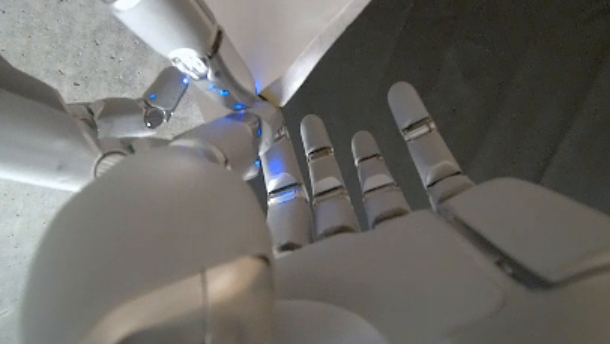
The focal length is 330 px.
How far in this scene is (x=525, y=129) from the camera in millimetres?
487

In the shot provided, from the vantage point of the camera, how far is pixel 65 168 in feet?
0.359

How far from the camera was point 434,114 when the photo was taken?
570 mm

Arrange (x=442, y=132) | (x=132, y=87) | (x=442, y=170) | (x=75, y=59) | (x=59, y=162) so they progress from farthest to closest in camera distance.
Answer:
(x=132, y=87) → (x=75, y=59) → (x=442, y=132) → (x=442, y=170) → (x=59, y=162)

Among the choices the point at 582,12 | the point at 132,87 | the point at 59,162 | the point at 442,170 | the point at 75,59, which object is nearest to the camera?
the point at 59,162

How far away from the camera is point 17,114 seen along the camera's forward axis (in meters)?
0.099

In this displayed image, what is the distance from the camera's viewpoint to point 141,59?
0.758 m

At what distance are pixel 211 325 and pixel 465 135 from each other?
56.2 cm

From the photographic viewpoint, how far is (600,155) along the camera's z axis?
436 millimetres

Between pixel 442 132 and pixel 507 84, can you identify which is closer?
pixel 507 84

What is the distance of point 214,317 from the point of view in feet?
0.154

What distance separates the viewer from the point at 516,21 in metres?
0.494

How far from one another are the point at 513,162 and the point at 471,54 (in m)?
0.166

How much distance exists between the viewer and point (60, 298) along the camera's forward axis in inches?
1.72

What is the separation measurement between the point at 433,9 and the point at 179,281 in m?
0.637

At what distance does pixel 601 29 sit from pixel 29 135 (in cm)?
59.0

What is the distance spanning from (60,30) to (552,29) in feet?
2.760

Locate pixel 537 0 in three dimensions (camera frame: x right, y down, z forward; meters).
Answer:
(0.325, -0.222, 0.477)

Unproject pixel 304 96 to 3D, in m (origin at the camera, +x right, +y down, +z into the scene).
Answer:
(-0.003, -0.161, 0.766)

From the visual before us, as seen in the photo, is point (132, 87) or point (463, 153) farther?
point (132, 87)

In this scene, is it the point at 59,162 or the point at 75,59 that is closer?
the point at 59,162

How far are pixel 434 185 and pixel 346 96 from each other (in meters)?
0.583

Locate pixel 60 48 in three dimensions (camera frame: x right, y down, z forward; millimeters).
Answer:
(-496, -230, 641)
